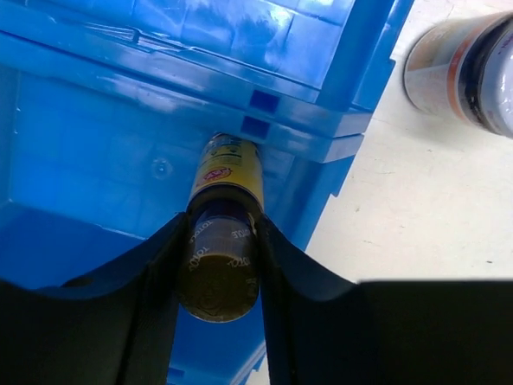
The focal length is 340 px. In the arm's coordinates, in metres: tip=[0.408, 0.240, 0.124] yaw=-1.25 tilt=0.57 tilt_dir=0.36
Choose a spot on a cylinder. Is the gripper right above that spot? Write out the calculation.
Cylinder: at (458, 74)
Spot straight below the gripper: (222, 221)
Error right in the image ~ 0.119 m
Error up in the image ~ 0.063 m
Image right, in the arm's axes = (cos(yaw), sin(yaw)) = (cos(-1.25), sin(-1.25)) = (0.315, -0.949)
Image up, in the arm's axes = (-sin(yaw), cos(yaw)) = (0.949, 0.315)
Move = error right * image right + error up * image up = 0.119 * (0.315, -0.949) + 0.063 * (0.949, 0.315) = (0.097, -0.093) m
Target = tip + move = (0.408, 0.240) + (0.097, -0.093) = (0.505, 0.147) m
Distance to move = sqrt(0.097**2 + (-0.093)**2) = 0.134 m
Lined up (within 0.02 m)? 0.134 >= 0.02, so no
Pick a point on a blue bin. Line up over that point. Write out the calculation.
Blue bin: at (100, 76)
Spot straight below the gripper: (222, 221)
Error right in the image ~ -0.046 m
Error up in the image ~ 0.061 m
Image right, in the arm's axes = (cos(yaw), sin(yaw)) = (cos(-1.25), sin(-1.25)) = (0.315, -0.949)
Image up, in the arm's axes = (-sin(yaw), cos(yaw)) = (0.949, 0.315)
Move = error right * image right + error up * image up = -0.046 * (0.315, -0.949) + 0.061 * (0.949, 0.315) = (0.043, 0.063) m
Target = tip + move = (0.408, 0.240) + (0.043, 0.063) = (0.451, 0.303) m
Distance to move = sqrt(0.043**2 + 0.063**2) = 0.076 m
Lined up already (within 0.02 m)? 0.076 >= 0.02, so no
